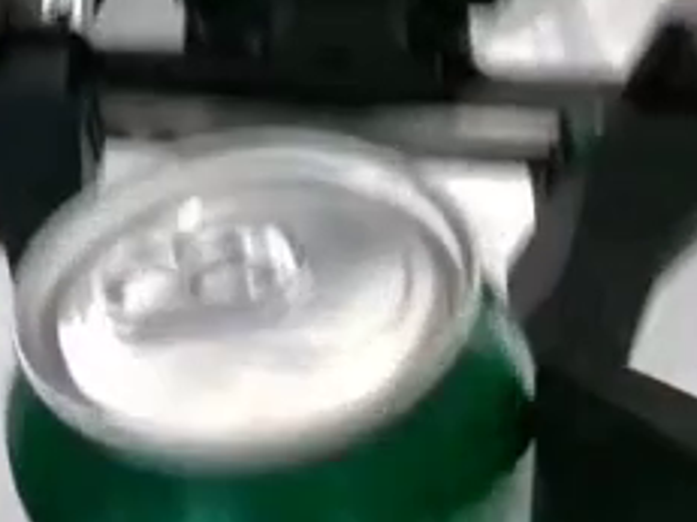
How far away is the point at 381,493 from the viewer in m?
0.10

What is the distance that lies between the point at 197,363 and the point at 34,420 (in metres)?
0.02

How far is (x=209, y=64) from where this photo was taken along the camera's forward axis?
17.3 centimetres

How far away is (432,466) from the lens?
0.324 feet

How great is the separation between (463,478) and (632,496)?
1.5 cm

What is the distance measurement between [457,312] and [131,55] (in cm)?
9.4

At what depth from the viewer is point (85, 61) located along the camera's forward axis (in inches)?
6.41

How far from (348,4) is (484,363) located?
0.09m

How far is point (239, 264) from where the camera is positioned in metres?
0.11

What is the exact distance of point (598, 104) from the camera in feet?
0.61

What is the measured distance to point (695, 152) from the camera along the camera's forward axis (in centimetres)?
17.0

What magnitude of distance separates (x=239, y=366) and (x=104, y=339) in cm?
1.5

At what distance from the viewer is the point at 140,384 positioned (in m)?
0.10

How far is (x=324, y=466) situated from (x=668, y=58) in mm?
114

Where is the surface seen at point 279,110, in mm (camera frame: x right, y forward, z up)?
(-13, 178, 27)

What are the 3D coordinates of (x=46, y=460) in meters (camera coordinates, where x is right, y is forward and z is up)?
(-0.031, 0.099, -0.021)

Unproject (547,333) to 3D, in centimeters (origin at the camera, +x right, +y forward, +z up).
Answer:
(3.1, 17.1, -1.2)

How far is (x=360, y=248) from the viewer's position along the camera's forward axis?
10.9 centimetres
